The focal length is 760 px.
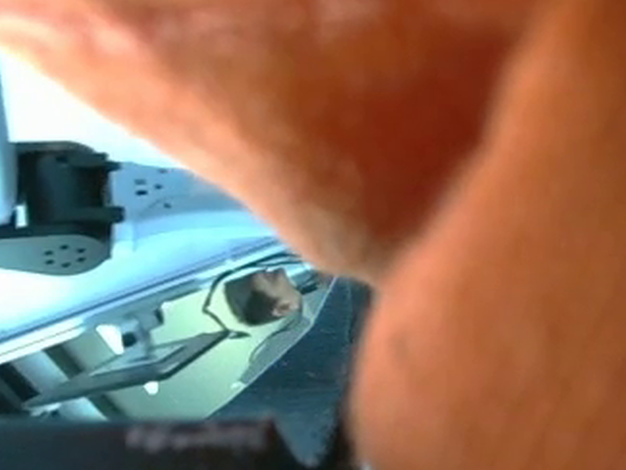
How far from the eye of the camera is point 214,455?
0.04 metres

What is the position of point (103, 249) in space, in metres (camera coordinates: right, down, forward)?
(-0.165, 0.010, 0.618)

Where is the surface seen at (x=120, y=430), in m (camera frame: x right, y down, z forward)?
(-0.008, 0.009, 0.035)

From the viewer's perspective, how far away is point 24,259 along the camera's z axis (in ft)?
1.99

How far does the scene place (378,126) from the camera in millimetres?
70

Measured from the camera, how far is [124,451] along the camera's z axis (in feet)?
0.11

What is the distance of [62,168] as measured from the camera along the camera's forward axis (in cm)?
61.2

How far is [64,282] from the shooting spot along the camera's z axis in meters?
0.94

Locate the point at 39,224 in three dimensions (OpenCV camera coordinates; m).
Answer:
(-0.206, -0.009, 0.592)

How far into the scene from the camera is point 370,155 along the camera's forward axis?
0.234 ft

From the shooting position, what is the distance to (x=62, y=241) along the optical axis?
599 millimetres

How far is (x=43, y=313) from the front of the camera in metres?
0.95
